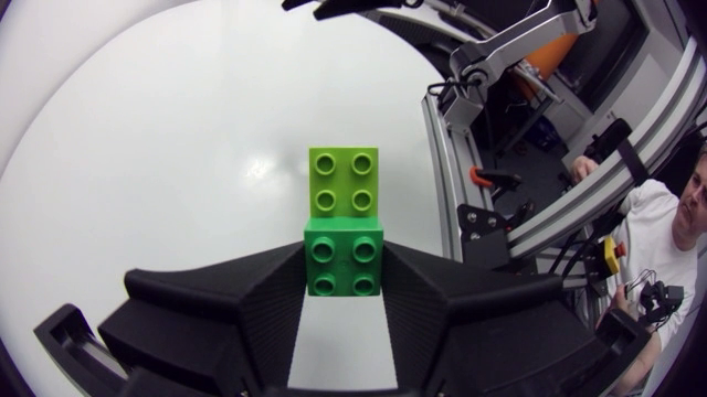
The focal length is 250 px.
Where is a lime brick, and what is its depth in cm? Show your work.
Position in the image: (343, 165)
Edge pixels: (309, 182), (377, 182)
Size in the image = 377 - 309 = 68 px
Real size ~ 2.9 cm
Distance from the camera = focal length * real size / size in the image = 250 * 2.9 / 68 = 10.7 cm
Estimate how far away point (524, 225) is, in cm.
20.3
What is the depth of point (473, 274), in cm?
5.1
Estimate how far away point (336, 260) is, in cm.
9.4
